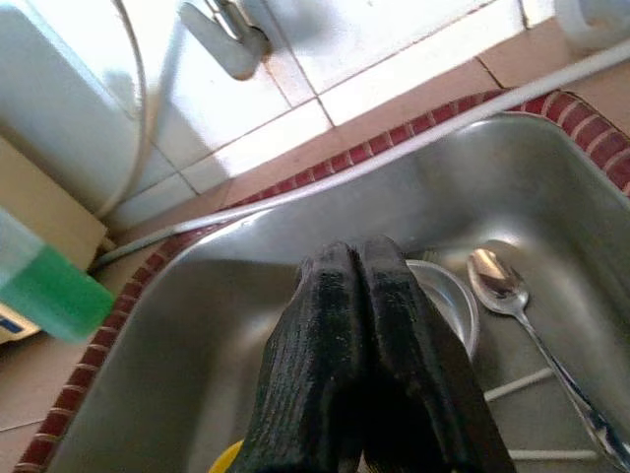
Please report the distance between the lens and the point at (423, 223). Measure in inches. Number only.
14
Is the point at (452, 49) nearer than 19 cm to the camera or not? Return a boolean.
False
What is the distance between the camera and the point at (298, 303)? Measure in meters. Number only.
0.07
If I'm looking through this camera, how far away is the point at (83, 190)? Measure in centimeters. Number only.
49
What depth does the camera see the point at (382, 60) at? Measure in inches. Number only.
15
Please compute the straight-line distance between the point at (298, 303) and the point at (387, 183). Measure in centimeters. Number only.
28
